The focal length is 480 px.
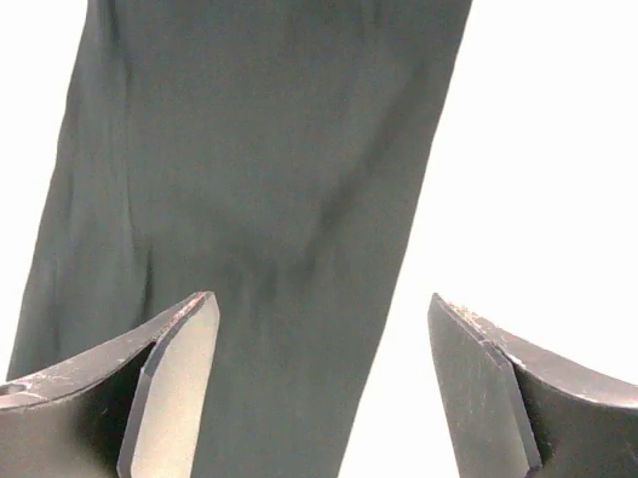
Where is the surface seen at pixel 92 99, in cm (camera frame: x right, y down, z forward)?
(-17.2, -10.6, 35.9)

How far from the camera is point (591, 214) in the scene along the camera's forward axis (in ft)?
0.989

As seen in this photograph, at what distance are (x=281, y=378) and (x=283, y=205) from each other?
0.119m

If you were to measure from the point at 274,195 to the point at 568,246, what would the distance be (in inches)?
7.73

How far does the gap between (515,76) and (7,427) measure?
1.086 ft

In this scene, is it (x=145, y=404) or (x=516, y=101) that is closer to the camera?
(x=145, y=404)

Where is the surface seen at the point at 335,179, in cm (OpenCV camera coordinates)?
(1.2, -4.1, 32.7)

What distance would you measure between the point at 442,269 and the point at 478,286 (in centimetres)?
2.6

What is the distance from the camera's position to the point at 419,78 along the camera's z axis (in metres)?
0.320

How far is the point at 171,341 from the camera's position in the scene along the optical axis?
10.7 centimetres

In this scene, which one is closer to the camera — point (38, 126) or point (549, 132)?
point (549, 132)

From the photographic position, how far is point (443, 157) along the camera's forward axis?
317mm

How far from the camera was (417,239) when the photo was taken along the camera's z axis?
318 mm

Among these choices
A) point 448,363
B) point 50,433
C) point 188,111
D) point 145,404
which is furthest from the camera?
point 188,111

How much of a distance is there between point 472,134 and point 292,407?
21.9 centimetres

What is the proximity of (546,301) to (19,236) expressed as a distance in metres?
0.384

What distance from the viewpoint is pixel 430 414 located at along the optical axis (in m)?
0.314

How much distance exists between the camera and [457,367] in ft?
0.375

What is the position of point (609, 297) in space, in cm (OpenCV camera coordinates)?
(18.4, 3.7, 29.9)

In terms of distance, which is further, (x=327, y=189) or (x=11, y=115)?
(x=11, y=115)

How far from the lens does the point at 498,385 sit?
0.283 feet

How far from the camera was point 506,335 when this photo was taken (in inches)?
4.01

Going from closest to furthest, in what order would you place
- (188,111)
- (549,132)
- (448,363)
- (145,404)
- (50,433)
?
(50,433), (145,404), (448,363), (549,132), (188,111)
